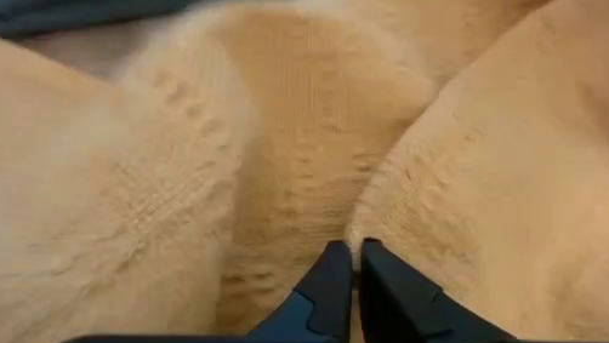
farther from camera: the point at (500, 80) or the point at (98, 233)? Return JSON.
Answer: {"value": "point at (500, 80)"}
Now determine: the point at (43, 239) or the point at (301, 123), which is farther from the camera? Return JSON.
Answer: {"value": "point at (301, 123)"}
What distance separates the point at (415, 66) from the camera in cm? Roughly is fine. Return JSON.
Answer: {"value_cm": 16}
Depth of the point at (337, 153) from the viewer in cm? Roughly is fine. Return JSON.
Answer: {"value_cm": 14}
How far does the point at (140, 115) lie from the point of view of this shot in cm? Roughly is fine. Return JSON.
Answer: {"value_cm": 13}
